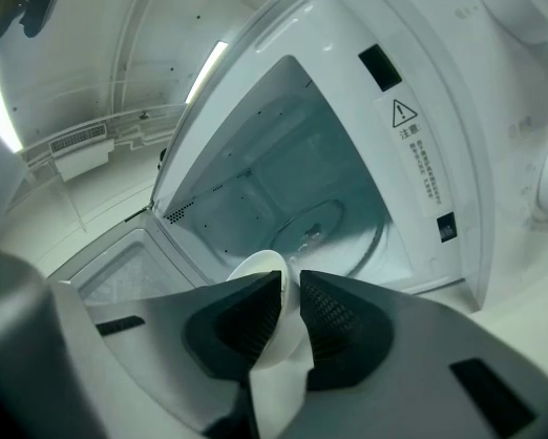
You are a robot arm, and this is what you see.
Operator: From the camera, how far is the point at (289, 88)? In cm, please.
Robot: about 10.0 centimeters
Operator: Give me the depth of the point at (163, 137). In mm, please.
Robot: about 2469 millimeters
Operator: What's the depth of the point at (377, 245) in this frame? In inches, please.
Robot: about 5.6 inches
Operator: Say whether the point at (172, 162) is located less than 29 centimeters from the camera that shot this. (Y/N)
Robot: Y
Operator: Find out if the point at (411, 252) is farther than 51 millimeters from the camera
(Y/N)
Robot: Y
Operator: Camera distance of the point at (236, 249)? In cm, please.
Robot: about 33.6 centimeters
